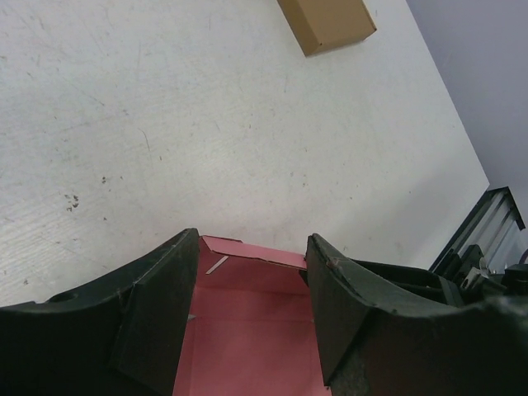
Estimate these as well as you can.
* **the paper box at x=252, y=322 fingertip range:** 15 centimetres.
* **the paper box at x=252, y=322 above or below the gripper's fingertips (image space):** Below.
